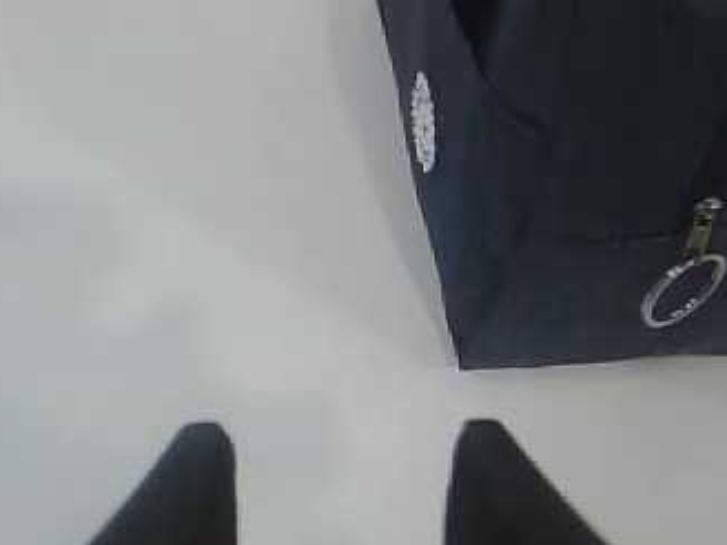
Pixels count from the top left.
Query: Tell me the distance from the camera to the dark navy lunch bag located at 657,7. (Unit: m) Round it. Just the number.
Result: 0.27
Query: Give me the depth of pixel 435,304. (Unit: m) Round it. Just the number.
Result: 0.39
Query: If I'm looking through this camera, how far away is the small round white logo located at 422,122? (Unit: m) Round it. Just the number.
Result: 0.38
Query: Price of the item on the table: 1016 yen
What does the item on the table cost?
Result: The item on the table costs 1016 yen.
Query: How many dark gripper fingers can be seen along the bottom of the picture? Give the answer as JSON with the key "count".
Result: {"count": 2}
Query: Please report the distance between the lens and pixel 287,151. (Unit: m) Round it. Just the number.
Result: 0.43
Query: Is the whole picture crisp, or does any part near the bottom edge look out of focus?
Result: The dark gripper tips at the bottom edge look blurry and out of focus.
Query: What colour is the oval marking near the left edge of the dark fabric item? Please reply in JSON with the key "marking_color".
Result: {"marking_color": "white"}
